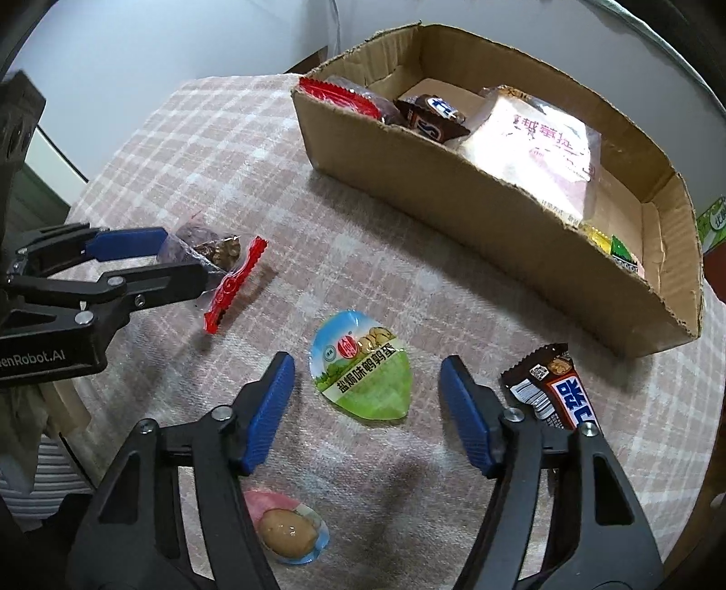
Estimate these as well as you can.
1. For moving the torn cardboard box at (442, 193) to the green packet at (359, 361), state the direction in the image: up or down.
down
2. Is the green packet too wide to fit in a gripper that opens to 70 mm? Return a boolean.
false
